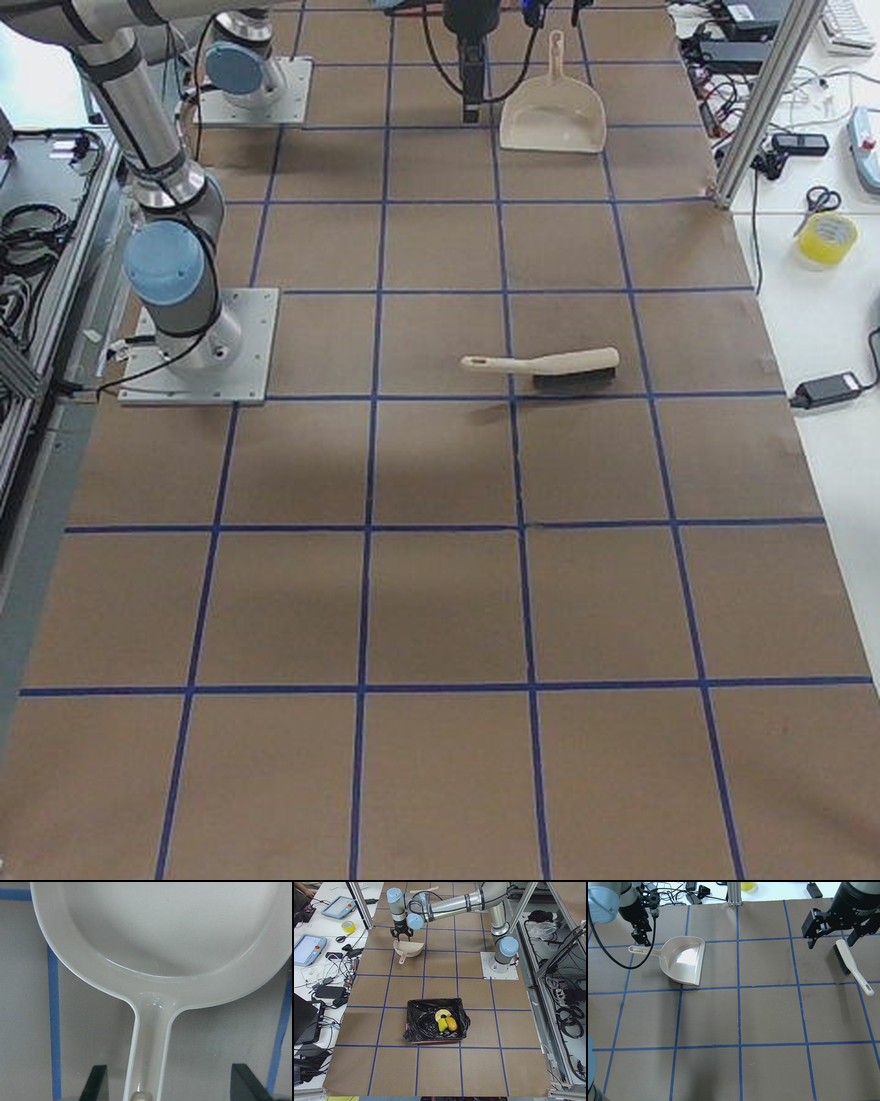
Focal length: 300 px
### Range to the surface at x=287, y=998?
30.2 cm

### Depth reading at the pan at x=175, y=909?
27.7 cm

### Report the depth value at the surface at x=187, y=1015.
30.6 cm

